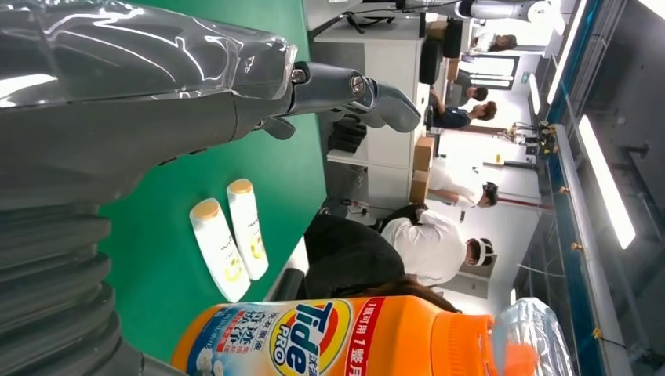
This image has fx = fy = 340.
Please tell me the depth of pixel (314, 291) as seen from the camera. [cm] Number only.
86.9
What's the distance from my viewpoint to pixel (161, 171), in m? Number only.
0.389
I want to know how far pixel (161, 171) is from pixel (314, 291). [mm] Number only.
579
